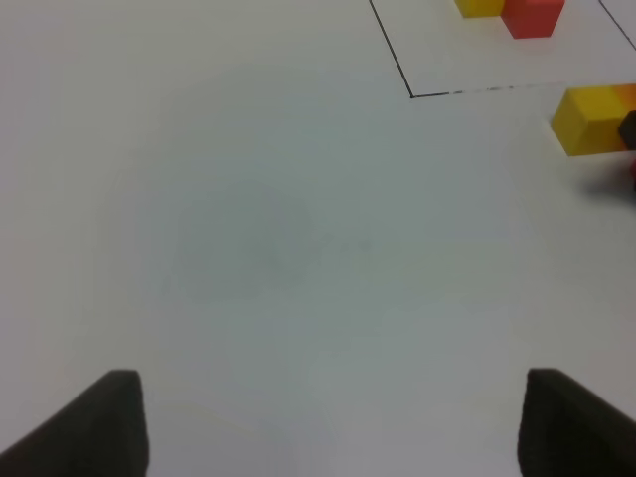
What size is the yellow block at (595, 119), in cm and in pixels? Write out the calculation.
Real size ≈ 5.9 cm
Edges: (551, 123), (624, 117)
Size in pixels = √((624 − 551)² + (123 − 117)²) = 73 px
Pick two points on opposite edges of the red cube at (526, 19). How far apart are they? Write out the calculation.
Real size ≈ 5.2 cm
Edges: (503, 19), (557, 19)
Size in pixels = 557 − 503 = 54 px
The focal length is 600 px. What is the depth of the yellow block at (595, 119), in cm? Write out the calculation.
Depth = focal length × real size / size in pixels = 600 × 5.9 / 73 = 48.5 cm
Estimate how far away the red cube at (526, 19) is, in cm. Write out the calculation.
Depth = focal length × real size / size in pixels = 600 × 5.2 / 54 = 57.8 cm
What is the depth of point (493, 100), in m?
0.545
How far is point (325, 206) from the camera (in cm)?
46.5
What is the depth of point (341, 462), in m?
0.348
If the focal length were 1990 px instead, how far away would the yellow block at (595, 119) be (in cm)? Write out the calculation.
Depth = focal length × real size / size in pixels = 1990 × 5.9 / 73 = 160.8 cm
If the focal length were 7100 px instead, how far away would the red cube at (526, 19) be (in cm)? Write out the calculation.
Depth = focal length × real size / size in pixels = 7100 × 5.2 / 54 = 683.7 cm
